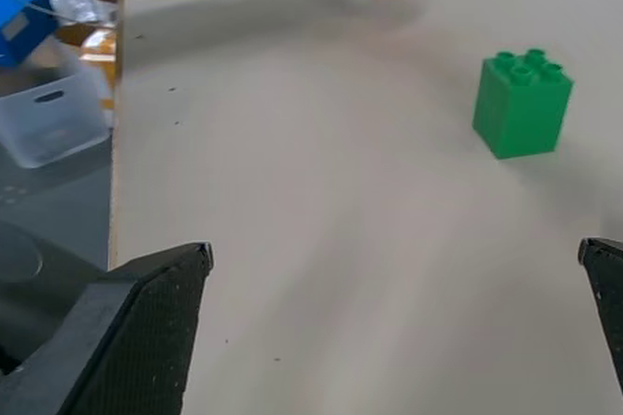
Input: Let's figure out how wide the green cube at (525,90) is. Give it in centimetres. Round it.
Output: Something like 4 cm.
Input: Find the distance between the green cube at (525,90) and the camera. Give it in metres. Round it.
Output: Approximately 0.24 m.
